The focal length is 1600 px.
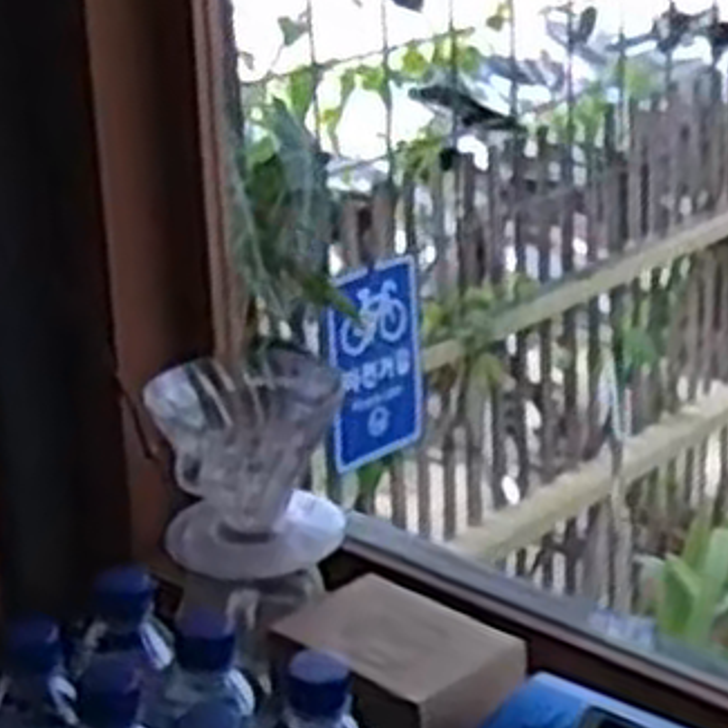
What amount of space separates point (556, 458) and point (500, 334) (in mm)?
358

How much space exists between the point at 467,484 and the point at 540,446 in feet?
0.643

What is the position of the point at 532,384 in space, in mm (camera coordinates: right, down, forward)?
(283, 33, 2721)

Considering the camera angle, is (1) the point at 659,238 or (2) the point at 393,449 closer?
(2) the point at 393,449

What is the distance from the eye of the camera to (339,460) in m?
2.257

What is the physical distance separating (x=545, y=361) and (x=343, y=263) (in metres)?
0.495

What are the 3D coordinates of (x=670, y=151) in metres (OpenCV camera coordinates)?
(0.550, -0.383, 2.881)

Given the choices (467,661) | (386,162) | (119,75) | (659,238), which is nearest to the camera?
(467,661)

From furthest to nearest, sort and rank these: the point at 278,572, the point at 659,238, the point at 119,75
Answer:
the point at 659,238 → the point at 119,75 → the point at 278,572

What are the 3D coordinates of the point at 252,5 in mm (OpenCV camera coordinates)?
(-187, -600, 2642)

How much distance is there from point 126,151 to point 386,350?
116.3 cm

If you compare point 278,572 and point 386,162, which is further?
point 386,162

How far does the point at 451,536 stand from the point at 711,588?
41.7 cm

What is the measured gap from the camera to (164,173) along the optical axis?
46.19 inches

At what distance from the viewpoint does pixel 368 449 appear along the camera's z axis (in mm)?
2311

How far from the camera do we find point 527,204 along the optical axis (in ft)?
8.729

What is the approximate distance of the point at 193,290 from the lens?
4.015ft

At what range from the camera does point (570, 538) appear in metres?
2.874

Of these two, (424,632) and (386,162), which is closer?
(424,632)

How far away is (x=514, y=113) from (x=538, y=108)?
2.10 inches

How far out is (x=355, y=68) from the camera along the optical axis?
100.62 inches

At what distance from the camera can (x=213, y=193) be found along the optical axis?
3.890 feet

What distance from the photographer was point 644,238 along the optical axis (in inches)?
111.91
